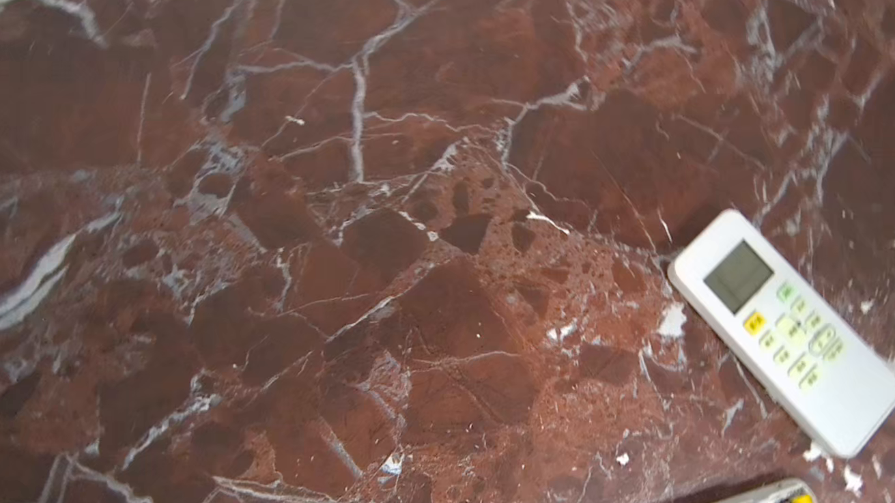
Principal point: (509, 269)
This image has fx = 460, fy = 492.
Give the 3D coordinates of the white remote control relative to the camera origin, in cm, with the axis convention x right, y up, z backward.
[15.2, -3.2, -25.1]
